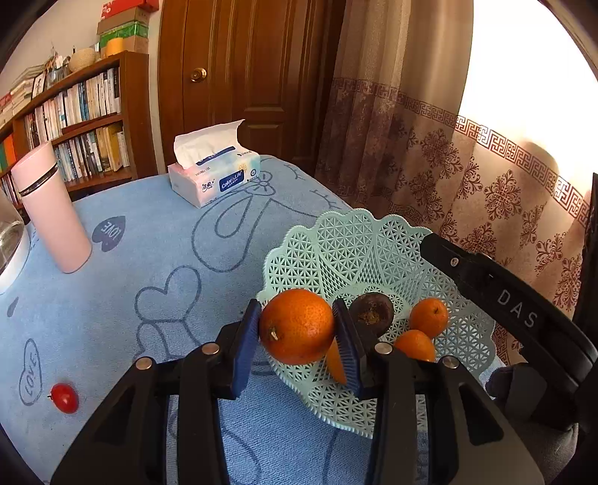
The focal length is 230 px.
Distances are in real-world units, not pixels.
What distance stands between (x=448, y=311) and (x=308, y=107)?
108.7 centimetres

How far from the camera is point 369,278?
0.793 feet

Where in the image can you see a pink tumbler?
(51, 209)

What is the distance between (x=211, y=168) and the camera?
0.30m

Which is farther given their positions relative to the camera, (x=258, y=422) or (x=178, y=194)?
(x=178, y=194)

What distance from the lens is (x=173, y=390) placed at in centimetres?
6.0

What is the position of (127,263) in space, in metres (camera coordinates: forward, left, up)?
(0.218, 0.200, -0.020)

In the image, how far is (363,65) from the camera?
57.1cm

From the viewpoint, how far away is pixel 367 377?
65 mm

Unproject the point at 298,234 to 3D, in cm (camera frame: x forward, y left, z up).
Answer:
(21.1, -0.1, 1.0)

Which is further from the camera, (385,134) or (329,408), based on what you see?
(385,134)

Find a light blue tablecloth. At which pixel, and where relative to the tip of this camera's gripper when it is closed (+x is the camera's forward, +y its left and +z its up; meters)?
(150,231), offset (0.130, 0.195, 0.054)

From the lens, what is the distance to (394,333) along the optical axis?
0.20 m

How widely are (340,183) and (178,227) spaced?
70.2cm

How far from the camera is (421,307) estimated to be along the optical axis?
0.615ft

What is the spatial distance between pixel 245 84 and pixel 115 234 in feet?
3.06

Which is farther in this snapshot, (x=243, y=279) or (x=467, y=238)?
(x=467, y=238)

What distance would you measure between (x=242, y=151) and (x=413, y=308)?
0.33 m

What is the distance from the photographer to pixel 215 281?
0.22 meters
